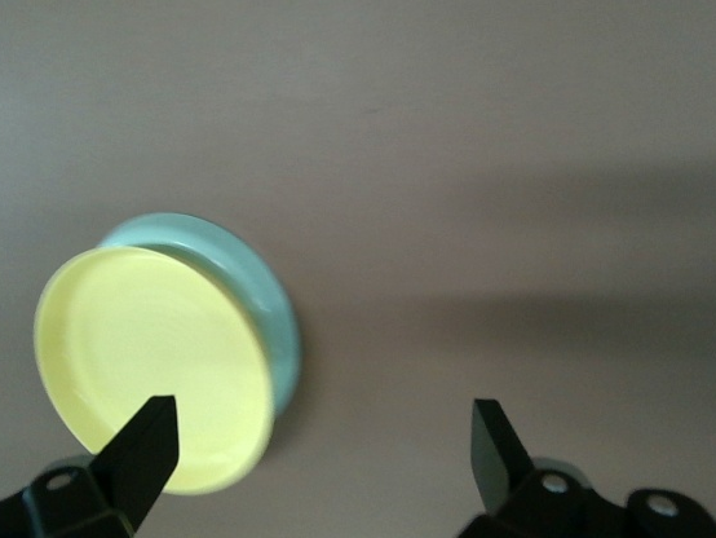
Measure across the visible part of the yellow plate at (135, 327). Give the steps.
Physical size ≈ 17.6 cm
Edge pixels: (38, 305), (271, 427)
Size in pixels = sqrt((271 - 38)^2 + (427 - 305)^2) = 263 px
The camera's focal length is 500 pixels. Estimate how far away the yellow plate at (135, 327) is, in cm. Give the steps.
Distance = focal length * physical size / size in pixels = 500 * 17.6 / 263 = 33.5 cm
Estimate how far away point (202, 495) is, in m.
0.41
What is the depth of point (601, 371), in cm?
30.7
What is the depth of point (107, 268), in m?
0.33
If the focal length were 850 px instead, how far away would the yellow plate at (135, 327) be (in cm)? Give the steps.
Distance = focal length * physical size / size in pixels = 850 * 17.6 / 263 = 56.9 cm
